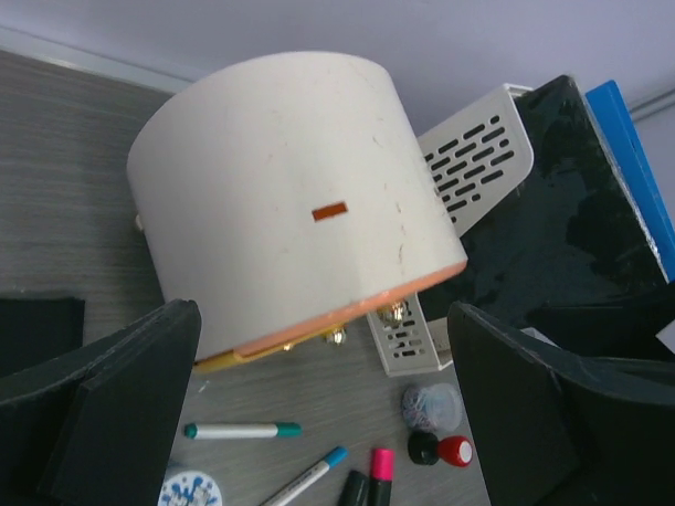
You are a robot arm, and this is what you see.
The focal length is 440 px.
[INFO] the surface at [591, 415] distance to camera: 0.07 m
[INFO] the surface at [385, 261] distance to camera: 0.26 m
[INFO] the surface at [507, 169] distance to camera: 0.41 m
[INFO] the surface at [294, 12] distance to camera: 0.46 m
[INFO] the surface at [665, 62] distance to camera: 0.66 m
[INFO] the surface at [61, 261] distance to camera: 0.37 m
